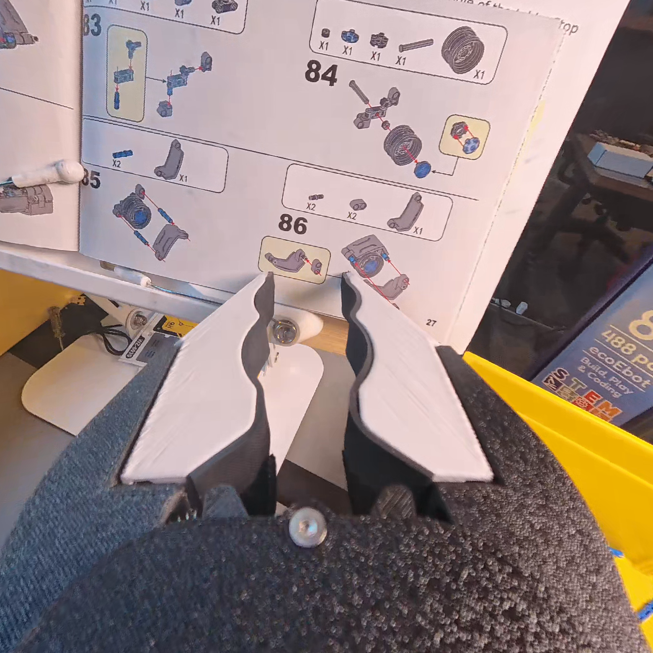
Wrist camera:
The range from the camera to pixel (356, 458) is 3.1 inches.
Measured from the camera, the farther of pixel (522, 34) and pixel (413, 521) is pixel (522, 34).
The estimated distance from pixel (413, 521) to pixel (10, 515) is 11.6 inches.
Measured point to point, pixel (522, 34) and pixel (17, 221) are 8.7 inches apart.
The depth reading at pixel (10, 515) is 8.7 inches.
